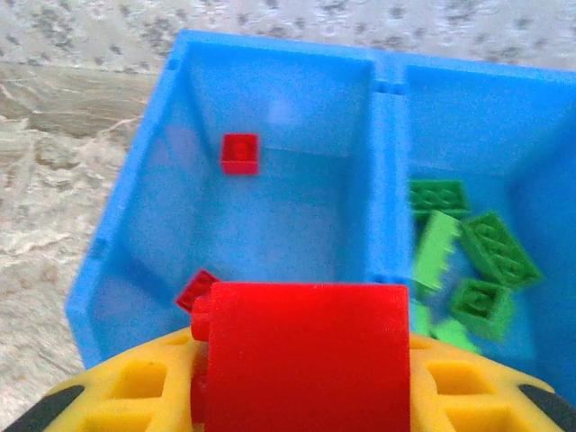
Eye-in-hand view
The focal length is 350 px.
If I'm looking through this camera, how far away is the spot at 515,293? Measure in cm. -> 28.1 cm.
Not the pixel distance, the real one: how far is the spot at 41,106 from the spot at 245,408? Measure in cm. -> 42.4 cm.
I need to know: is the spot at 245,408 nearer the camera than the spot at 423,211 is? -> Yep.
How much distance lies between the spot at 423,211 and the spot at 515,293, point to point? Measure in cm. -> 9.8 cm.
how far away is the spot at 490,76 from the camera in this shot
Measure in cm. -> 24.2 cm.
The spot at 41,106 — depth? Measure in cm. -> 36.4 cm.
How far is the spot at 429,212 from where the picture was taken? Measure in cm. -> 28.8 cm.
How far off is the spot at 429,298 from whoever took this picture? Measure in cm. -> 27.8 cm.
